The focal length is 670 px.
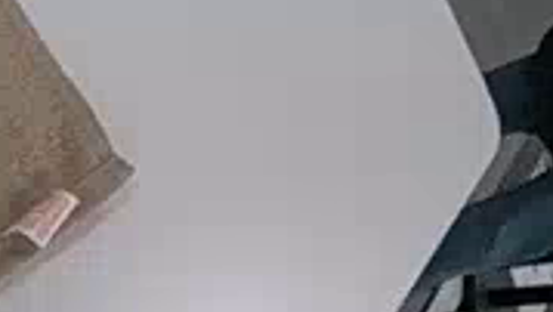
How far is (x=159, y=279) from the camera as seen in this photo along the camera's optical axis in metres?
0.347

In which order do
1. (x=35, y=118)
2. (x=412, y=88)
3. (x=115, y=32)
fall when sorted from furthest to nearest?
1. (x=412, y=88)
2. (x=115, y=32)
3. (x=35, y=118)

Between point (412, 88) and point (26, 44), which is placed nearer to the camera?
point (26, 44)

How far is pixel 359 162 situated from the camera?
19.83 inches

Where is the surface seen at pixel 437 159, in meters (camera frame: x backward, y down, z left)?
(-0.582, 0.004, -0.128)

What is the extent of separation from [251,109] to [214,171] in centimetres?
5.6

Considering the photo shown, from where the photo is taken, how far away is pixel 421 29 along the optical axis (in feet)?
2.004

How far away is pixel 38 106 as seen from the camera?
11.79 inches

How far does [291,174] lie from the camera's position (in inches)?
17.54

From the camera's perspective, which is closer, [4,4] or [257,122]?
[4,4]

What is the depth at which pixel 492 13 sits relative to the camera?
2.638 meters

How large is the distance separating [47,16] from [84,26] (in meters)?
0.022

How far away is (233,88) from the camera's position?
42.5 cm

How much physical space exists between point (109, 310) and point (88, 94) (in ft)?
0.368

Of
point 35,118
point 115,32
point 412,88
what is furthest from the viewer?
point 412,88

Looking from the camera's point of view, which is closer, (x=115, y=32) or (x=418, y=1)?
(x=115, y=32)

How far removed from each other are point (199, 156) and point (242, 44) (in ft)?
0.294

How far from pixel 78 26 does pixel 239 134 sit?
0.394 feet

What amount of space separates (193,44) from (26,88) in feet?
0.433

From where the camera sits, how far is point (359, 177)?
0.499 meters

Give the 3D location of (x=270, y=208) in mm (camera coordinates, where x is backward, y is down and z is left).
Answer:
(-423, 33, 6)

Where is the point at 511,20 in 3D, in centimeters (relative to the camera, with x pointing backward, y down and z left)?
(-275.2, -50.4, -85.9)

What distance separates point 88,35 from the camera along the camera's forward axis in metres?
0.352
